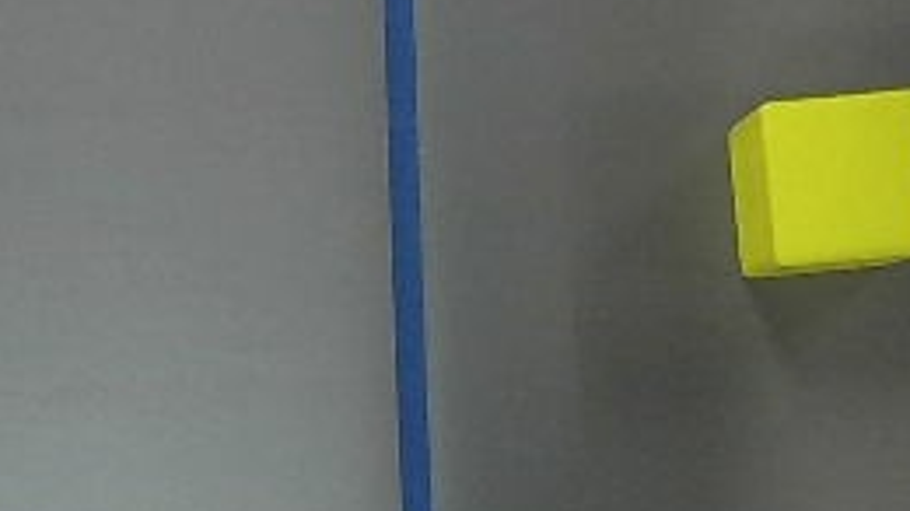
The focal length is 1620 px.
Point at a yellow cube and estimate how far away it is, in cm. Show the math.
Pixel: (834, 166)
Endpoints: (824, 100), (841, 267)
Size in pixels = sqrt((841 - 824)^2 + (267 - 100)^2) = 168 px
Actual size ≈ 5.0 cm
Distance = focal length * actual size / size in pixels = 1620 * 5.0 / 168 = 48.2 cm
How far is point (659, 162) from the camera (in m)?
0.532
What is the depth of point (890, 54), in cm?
53.4
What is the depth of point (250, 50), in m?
0.528
